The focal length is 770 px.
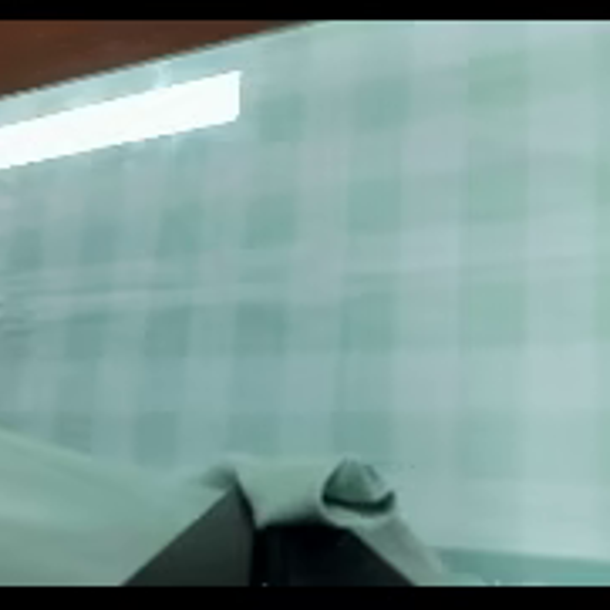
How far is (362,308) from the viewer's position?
495mm

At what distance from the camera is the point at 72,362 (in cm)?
58.6

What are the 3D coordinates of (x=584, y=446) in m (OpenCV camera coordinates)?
(0.148, 0.075, 0.417)

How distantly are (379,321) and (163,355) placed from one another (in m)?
0.163

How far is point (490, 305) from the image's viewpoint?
0.461 metres

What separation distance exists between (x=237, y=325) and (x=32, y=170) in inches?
10.25

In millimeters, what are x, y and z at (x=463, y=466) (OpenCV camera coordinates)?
(90, 92, 440)

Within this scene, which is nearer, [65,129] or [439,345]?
[439,345]

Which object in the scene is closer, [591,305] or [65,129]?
[591,305]

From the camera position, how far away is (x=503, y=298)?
1.506ft

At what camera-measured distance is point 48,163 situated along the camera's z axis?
2.132ft

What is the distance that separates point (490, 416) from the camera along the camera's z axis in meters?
0.442

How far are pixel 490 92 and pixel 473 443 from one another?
21.8cm

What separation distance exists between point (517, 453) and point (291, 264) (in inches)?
7.56

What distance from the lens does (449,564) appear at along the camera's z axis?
0.428 m

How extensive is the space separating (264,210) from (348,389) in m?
0.145

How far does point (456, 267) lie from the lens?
47.7 cm

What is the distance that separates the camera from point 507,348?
17.70 inches

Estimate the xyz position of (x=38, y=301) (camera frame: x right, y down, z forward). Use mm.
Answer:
(-217, -3, 619)

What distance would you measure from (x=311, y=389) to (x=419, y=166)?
158 millimetres
